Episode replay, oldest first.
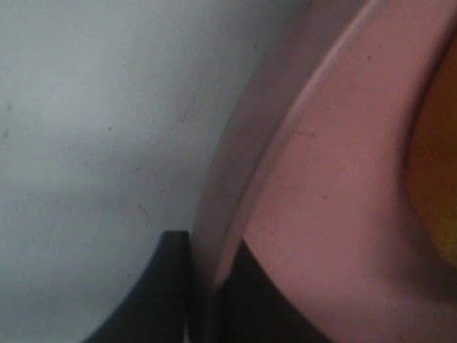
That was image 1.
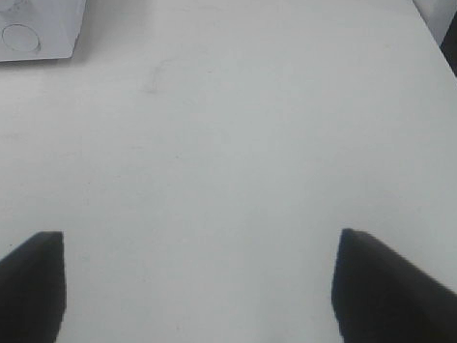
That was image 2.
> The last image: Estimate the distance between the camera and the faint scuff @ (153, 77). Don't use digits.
fifty-one centimetres
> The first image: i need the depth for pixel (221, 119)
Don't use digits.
twenty-four centimetres
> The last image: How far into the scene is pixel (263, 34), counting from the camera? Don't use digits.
fifty-six centimetres
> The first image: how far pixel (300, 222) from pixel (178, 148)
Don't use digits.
twelve centimetres
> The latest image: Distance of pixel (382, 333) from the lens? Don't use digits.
ten centimetres
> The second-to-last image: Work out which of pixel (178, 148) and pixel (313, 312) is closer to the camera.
pixel (313, 312)
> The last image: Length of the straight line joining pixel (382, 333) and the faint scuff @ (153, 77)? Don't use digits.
forty-five centimetres
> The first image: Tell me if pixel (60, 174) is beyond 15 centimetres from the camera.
yes
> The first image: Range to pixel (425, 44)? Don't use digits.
twelve centimetres
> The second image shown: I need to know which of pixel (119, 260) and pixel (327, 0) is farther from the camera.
pixel (327, 0)
